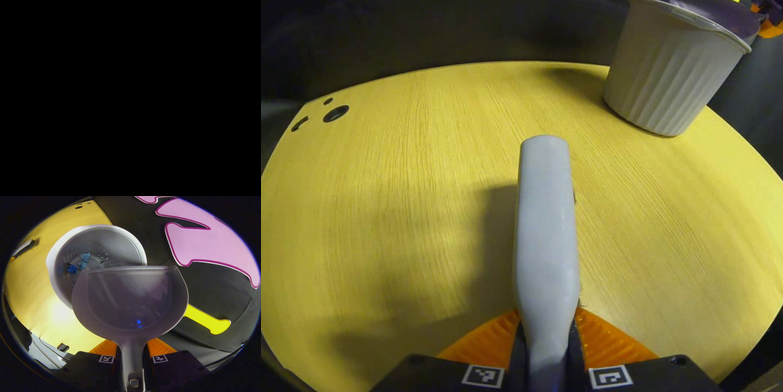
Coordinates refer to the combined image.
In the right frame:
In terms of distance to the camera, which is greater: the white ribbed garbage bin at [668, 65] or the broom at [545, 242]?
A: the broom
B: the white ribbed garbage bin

B: the white ribbed garbage bin

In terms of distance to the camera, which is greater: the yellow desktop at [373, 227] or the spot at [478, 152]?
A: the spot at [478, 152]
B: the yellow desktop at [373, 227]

A: the spot at [478, 152]

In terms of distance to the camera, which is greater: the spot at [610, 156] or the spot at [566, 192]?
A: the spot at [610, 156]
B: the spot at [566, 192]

A: the spot at [610, 156]

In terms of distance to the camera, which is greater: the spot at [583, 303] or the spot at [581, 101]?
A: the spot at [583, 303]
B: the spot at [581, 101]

B: the spot at [581, 101]

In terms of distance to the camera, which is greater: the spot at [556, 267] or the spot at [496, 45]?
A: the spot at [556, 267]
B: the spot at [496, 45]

B: the spot at [496, 45]

